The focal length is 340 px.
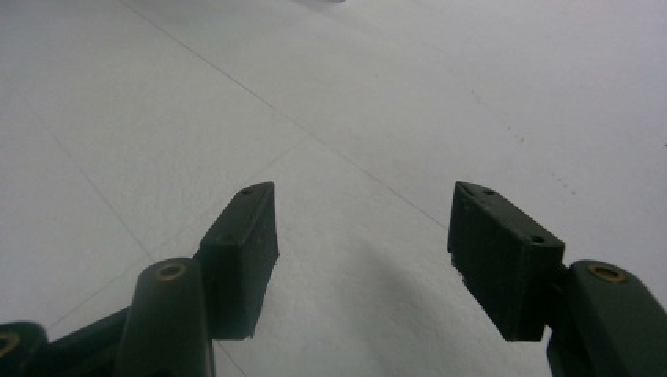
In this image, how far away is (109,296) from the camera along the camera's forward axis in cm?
12.8

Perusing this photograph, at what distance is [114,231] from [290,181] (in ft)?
0.256

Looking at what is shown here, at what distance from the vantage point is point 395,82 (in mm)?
202

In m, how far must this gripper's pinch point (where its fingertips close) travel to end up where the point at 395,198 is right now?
0.047

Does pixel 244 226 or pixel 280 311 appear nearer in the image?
pixel 244 226

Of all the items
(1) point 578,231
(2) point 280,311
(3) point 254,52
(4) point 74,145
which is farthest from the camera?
(3) point 254,52

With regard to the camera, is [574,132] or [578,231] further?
[574,132]

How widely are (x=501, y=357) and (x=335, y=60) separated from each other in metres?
0.178

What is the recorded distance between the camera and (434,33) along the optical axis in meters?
0.232

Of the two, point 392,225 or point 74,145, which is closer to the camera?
point 392,225

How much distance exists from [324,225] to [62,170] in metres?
0.131

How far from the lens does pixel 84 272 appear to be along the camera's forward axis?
13.4 centimetres

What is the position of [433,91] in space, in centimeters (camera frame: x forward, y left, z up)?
(19.7, -5.8, 5.6)

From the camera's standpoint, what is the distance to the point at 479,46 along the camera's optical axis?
0.224 m

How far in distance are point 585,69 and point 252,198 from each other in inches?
8.88

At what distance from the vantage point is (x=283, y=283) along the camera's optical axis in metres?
0.132

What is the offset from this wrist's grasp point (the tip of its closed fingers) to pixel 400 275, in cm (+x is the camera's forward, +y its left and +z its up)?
(2.1, -1.8, -2.8)

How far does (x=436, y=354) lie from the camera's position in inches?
4.63

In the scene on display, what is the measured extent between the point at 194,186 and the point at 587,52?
25.3 centimetres

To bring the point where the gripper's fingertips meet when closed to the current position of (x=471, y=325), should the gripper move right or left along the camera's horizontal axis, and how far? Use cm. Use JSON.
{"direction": "right", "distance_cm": 4.1}

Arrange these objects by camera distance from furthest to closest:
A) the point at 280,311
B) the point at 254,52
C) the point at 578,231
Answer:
the point at 254,52 → the point at 578,231 → the point at 280,311

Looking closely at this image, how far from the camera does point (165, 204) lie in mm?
152

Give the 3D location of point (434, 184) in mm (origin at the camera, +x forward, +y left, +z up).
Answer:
(159, -48, 2)

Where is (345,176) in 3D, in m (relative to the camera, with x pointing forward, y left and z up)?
(0.162, -0.006, 0.005)

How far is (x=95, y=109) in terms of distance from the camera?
0.619ft

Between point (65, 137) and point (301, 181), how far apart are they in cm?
12.8

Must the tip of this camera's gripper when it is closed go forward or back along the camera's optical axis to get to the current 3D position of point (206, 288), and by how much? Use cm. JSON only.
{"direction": "back", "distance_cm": 4.0}
